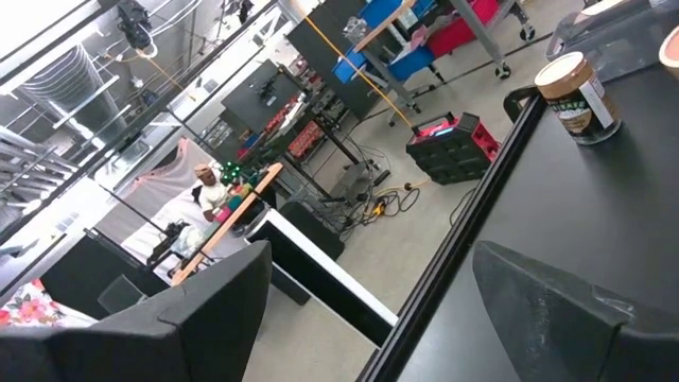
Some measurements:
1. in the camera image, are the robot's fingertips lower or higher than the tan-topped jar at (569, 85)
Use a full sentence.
In the camera image, the robot's fingertips appear lower than the tan-topped jar at (569, 85).
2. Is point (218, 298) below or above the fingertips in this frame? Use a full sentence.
Point (218, 298) appears below the fingertips in the frame.
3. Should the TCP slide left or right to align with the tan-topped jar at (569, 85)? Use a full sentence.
In the photo, the tan-topped jar at (569, 85) is found to the right of the gripper.
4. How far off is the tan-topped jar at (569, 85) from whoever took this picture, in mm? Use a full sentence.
The distance between the lens and the tan-topped jar at (569, 85) is 413 mm.
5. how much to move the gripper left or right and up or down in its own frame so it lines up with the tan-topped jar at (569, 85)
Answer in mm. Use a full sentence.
To line the gripper up with the tan-topped jar at (569, 85) in its own frame, it should move 263 mm right and 38 mm up.
